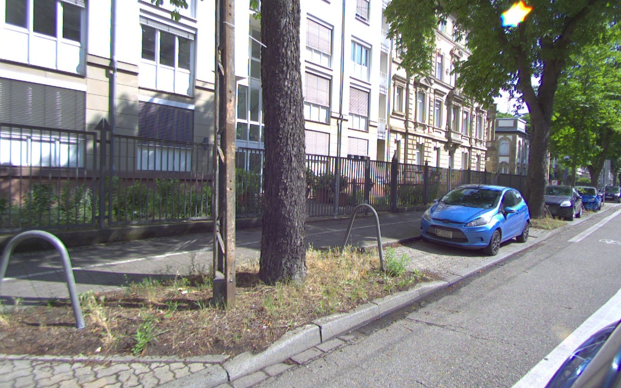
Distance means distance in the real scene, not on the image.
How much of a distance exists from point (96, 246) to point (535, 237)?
431 inches

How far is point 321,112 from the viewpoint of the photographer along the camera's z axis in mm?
19286

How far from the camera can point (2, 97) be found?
31.8 ft

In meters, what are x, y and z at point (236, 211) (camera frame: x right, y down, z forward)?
(-0.75, 0.17, 3.48)

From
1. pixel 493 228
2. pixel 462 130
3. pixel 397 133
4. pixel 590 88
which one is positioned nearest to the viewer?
pixel 493 228

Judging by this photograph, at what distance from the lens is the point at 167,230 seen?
7261 millimetres

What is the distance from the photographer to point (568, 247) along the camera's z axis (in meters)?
8.85

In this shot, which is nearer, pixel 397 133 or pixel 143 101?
pixel 143 101

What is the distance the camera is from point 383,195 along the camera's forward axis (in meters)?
17.0

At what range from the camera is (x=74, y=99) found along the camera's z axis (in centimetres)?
1093

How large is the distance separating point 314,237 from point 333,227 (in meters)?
1.67

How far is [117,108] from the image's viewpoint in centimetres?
1178

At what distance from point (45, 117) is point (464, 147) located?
32.4 meters

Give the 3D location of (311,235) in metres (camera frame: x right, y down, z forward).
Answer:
(0.02, 0.91, 7.99)

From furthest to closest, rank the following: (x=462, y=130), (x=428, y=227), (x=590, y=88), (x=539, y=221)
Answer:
(x=462, y=130) > (x=590, y=88) > (x=539, y=221) > (x=428, y=227)

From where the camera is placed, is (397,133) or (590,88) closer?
(590,88)

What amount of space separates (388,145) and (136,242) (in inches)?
776

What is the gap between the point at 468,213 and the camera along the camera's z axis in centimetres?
767

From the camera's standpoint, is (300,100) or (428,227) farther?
(428,227)

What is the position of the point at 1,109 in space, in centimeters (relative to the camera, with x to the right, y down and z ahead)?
(-886, -234, 970)

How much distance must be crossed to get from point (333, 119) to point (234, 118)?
1672 centimetres

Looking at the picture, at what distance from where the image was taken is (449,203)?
8337 mm

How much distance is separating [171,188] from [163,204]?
614cm
